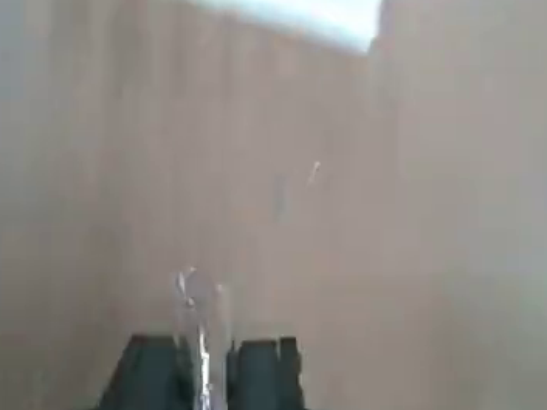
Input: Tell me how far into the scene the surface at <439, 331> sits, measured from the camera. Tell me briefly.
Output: Close to 16.4 inches.
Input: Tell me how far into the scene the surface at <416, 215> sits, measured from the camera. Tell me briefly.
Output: Close to 16.3 inches.
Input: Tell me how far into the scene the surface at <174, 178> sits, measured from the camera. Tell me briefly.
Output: Close to 12.7 inches.
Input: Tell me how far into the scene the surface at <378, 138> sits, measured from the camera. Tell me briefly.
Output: Close to 15.8 inches.
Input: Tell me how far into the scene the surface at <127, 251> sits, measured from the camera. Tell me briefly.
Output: Close to 12.1 inches.
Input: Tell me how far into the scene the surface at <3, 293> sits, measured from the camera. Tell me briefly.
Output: Close to 10.9 inches.
